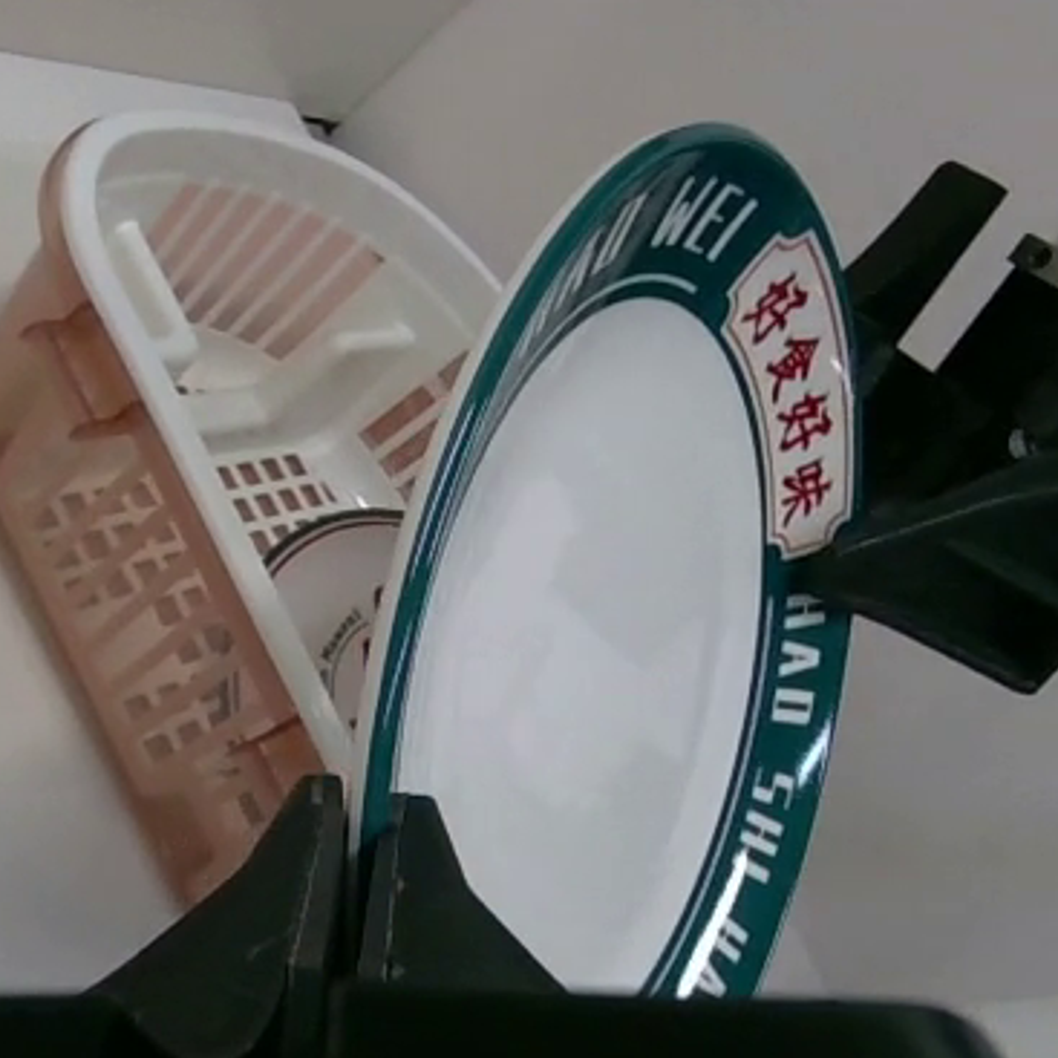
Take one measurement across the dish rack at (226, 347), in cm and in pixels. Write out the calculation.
True size: about 30.8 cm
Edges: (104, 739), (291, 136)
Size in the image = sqrt((291 - 104)^2 + (739 - 136)^2) = 631 px
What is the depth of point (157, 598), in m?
0.47
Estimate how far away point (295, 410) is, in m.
0.68
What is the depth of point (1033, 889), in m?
0.85
